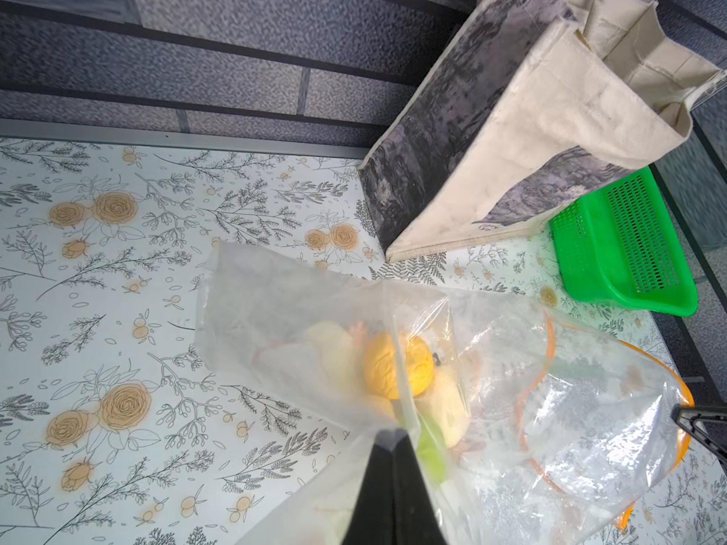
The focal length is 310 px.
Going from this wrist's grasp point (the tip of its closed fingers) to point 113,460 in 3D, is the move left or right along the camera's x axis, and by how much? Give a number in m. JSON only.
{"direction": "left", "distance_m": 0.233}

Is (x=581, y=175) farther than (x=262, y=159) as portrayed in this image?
No

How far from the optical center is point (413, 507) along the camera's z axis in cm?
6.5

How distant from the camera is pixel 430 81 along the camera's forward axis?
0.358 metres

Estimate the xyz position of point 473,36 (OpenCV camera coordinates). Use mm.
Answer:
(116, -231, 310)

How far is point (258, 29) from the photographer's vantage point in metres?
0.350

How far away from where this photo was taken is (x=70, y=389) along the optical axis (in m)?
0.306

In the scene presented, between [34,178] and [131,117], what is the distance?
117mm

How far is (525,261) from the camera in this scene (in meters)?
0.551

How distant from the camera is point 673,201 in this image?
0.626 metres

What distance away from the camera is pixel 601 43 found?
394 mm

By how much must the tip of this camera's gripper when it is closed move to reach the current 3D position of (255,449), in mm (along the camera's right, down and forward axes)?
(-119, 123, 236)

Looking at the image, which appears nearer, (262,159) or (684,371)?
(262,159)

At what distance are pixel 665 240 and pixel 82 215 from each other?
0.946 m

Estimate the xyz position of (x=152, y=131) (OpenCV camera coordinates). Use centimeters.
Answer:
(-27.3, -17.3, 42.3)

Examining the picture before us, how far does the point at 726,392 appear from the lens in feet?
1.864

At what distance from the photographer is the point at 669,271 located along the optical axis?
562 millimetres

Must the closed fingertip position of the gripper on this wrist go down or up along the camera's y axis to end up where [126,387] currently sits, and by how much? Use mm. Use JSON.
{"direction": "down", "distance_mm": 55}

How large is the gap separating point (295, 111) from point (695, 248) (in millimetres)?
833

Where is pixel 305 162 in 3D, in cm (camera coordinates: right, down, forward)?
(-8.6, -15.6, 47.2)

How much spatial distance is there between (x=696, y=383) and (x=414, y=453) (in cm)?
90.3

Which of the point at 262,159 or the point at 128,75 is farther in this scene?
the point at 262,159

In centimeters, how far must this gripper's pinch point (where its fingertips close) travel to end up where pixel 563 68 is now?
29.3

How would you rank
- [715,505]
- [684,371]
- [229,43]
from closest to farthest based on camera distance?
[229,43], [715,505], [684,371]

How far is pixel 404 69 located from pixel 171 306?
1.356 ft

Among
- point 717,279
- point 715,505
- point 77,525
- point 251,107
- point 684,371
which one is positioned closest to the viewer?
point 77,525

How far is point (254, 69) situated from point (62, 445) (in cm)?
41.1
